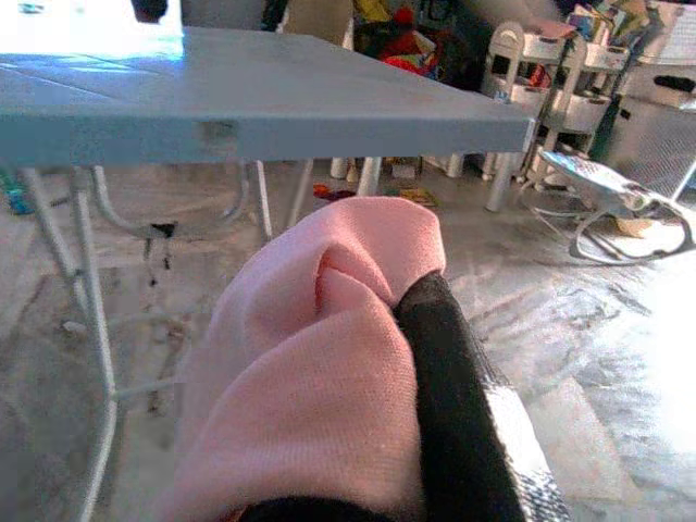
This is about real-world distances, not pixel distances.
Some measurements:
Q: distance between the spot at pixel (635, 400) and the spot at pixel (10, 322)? Around 158.9 cm.
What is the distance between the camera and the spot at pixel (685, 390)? Around 116.9 cm.
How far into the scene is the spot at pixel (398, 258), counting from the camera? Around 8.4 cm.
